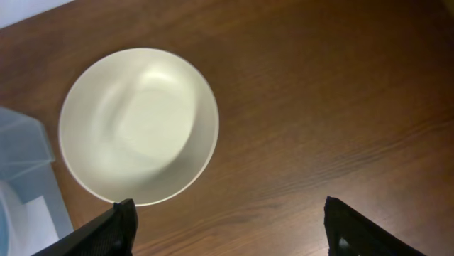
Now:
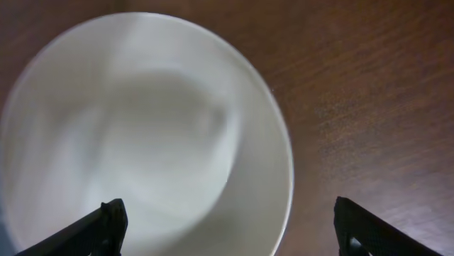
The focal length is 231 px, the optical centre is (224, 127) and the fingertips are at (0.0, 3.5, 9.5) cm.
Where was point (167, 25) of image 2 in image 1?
[168, 57]
